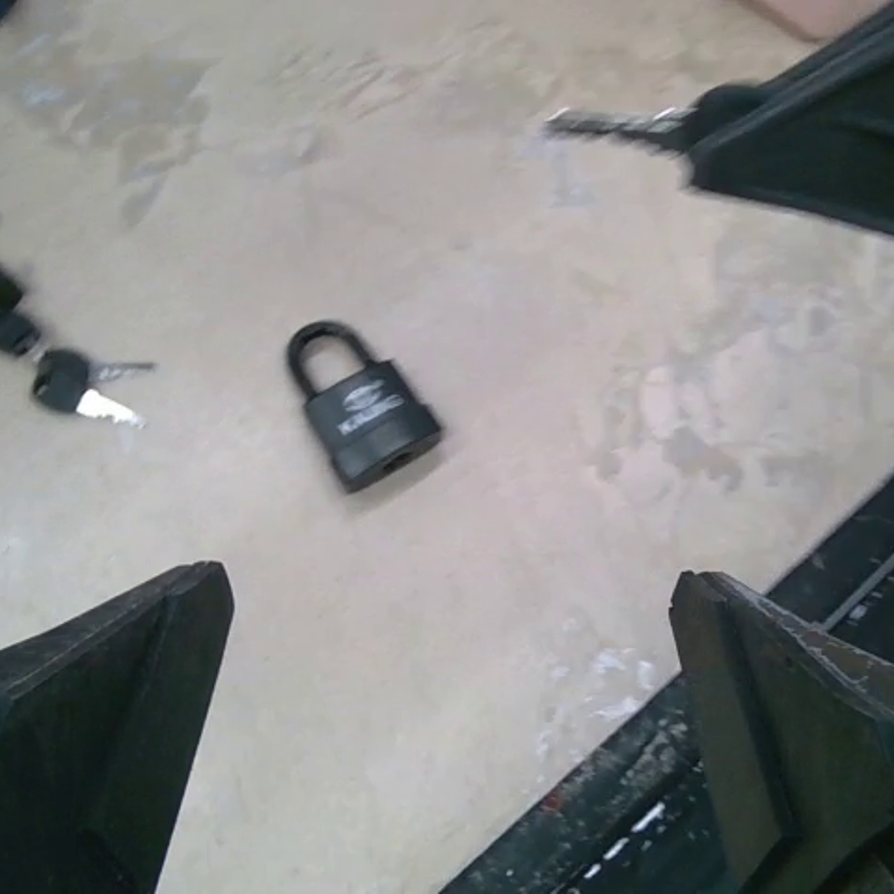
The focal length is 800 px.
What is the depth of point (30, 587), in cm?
36.7
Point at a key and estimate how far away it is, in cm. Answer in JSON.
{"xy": [60, 390], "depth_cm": 38.6}
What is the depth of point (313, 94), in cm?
47.0
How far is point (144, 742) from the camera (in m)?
0.111
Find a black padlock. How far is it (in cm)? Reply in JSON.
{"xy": [373, 423], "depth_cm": 39.0}
